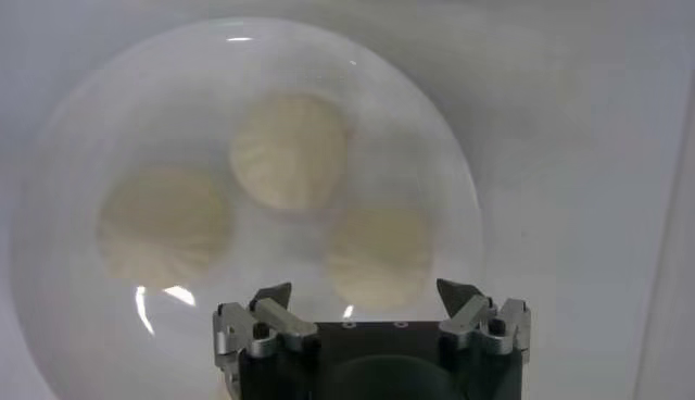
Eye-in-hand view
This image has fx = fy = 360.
1. What's the depth to point (391, 229), in centimetres?
27.8cm.
2. Report the depth value at point (617, 289). In centimetres, please.
32.7cm.
3. So is point (66, 265) further from the camera than 40cm, would you say?
No.
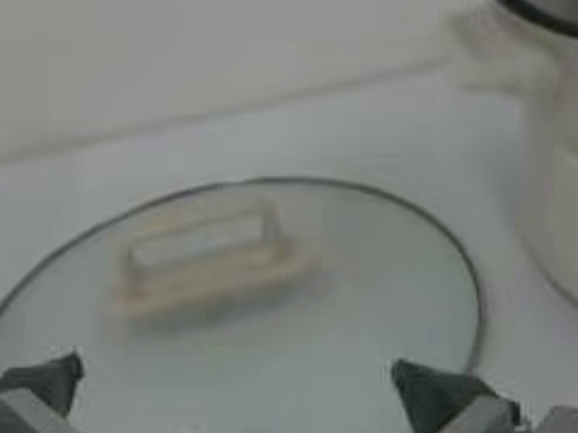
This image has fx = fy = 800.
4. What's the depth to point (550, 30), in centimetres?
32.5cm.
5. Report the depth value at point (414, 206). In centimetres, please.
50.3cm.
6. So is point (371, 37) further from the camera than 30cm, would you say?
Yes.
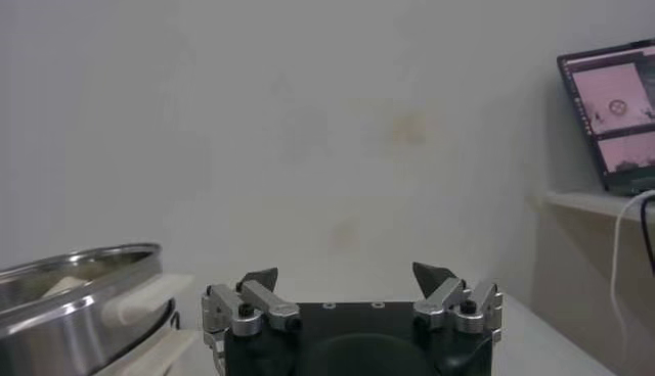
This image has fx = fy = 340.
7. What's the depth to point (149, 308), in centimetres?
29.6cm.
8. Report the depth value at point (438, 133). In centimetres, please.
65.5cm.
9. So is point (137, 327) further from the camera than 70cm, would you say?
No.
